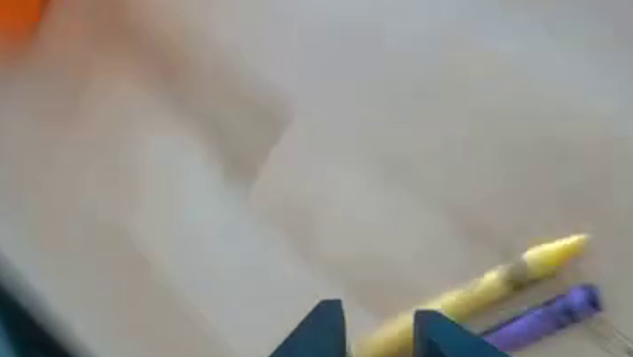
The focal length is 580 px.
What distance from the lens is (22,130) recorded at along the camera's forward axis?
0.808 ft

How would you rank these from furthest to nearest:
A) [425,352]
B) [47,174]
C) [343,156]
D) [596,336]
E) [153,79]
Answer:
[47,174] > [153,79] > [343,156] > [596,336] > [425,352]

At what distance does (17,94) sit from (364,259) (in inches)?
6.45

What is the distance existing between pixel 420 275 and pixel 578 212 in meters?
0.049

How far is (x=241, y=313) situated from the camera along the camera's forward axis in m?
0.203

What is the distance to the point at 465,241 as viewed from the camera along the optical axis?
17.1 centimetres

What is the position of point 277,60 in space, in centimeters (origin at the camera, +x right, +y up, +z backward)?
(-1.3, 3.9, -19.7)

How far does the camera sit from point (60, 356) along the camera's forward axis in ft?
0.781

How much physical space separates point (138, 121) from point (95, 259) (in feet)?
0.190

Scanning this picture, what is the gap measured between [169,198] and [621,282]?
15.2 centimetres

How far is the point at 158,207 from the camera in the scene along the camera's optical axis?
8.56 inches

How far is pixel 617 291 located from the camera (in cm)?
15.4

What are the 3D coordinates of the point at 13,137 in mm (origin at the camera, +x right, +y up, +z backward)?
(-126, 17, -248)

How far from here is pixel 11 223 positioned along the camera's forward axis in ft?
0.817

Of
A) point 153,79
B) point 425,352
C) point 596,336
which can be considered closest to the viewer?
point 425,352

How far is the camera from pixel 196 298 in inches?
8.30

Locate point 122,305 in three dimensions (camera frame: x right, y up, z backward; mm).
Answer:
(-75, -50, -224)

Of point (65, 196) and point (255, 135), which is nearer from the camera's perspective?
point (255, 135)

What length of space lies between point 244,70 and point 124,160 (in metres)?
0.061

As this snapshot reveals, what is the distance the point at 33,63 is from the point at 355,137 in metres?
0.143

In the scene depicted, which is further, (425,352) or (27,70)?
(27,70)

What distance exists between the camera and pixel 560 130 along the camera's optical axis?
0.528 ft

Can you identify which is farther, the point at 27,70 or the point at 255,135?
the point at 27,70
